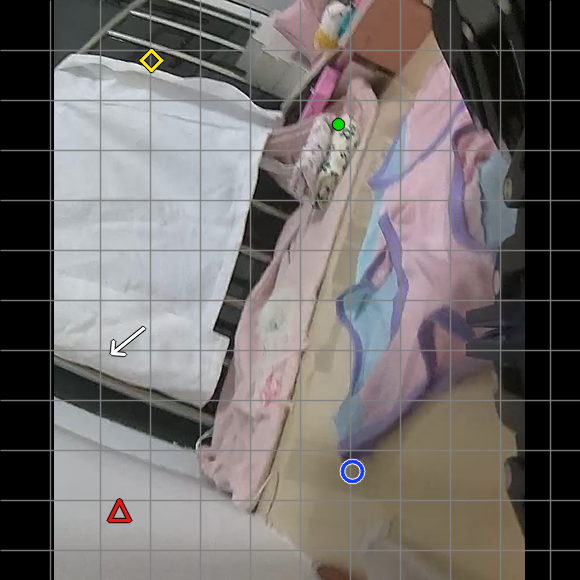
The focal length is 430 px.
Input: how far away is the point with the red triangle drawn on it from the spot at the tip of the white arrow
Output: I'd say 53.9 centimetres.
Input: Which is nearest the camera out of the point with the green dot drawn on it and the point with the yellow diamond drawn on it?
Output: It's the point with the green dot drawn on it.
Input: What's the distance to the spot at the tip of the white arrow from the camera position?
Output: Its depth is about 78.9 centimetres.
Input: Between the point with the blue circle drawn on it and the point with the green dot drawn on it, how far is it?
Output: About 69.8 centimetres.
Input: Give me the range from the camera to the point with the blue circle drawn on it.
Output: About 31.0 centimetres.
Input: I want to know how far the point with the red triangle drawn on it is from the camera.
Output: I'd estimate 29.4 centimetres.
